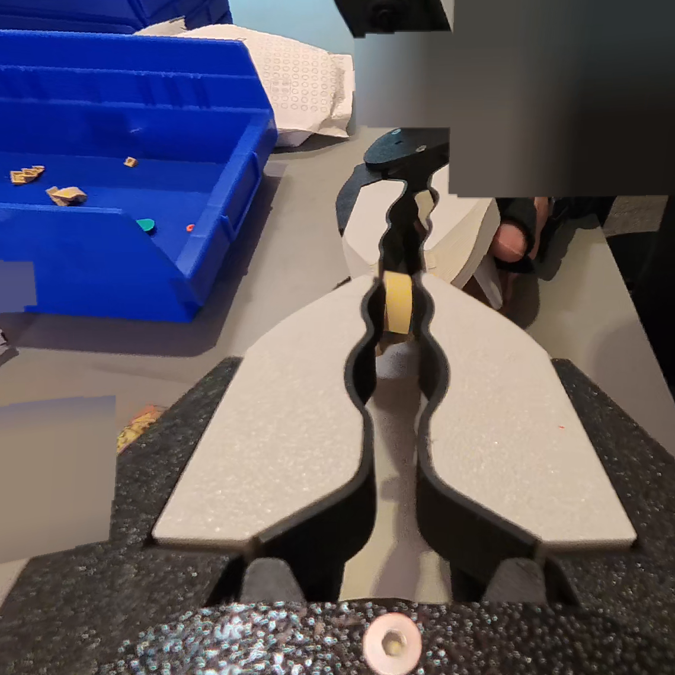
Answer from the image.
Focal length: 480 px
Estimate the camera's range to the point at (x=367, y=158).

25.5 cm

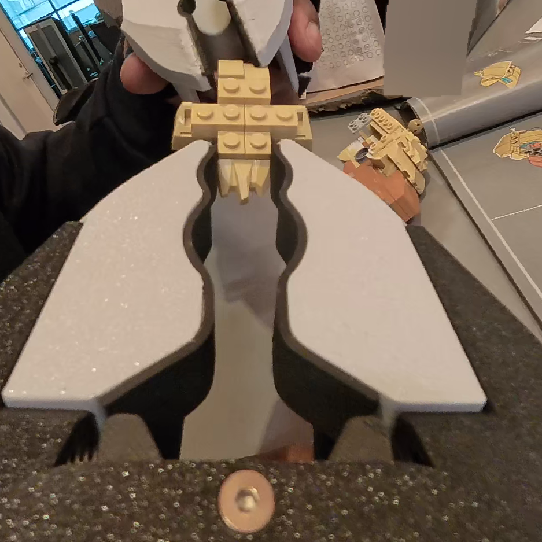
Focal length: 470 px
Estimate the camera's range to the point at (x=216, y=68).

14.7 cm

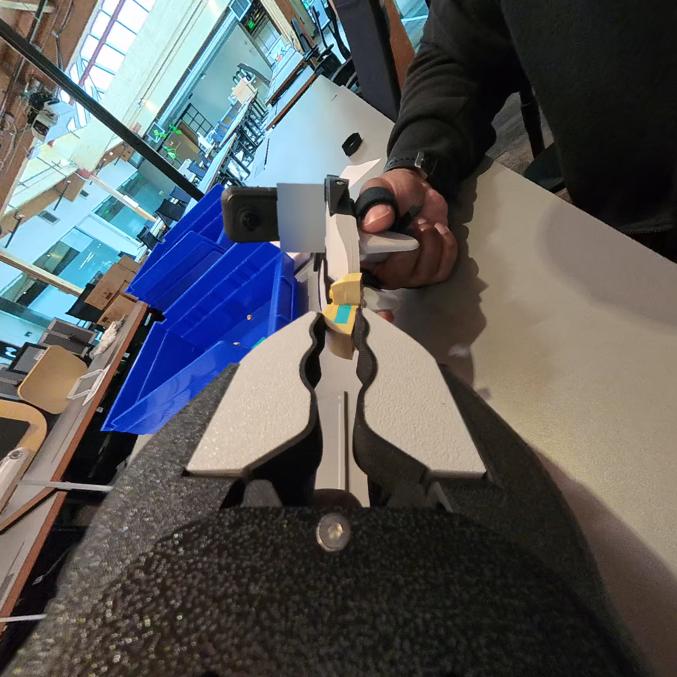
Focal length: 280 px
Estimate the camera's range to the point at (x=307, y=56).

324.6 cm

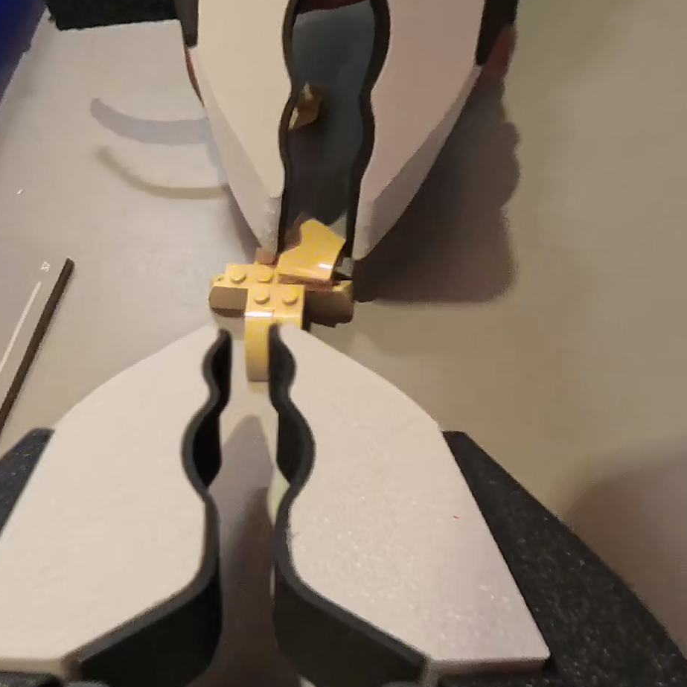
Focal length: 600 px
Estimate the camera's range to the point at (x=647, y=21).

25.5 cm

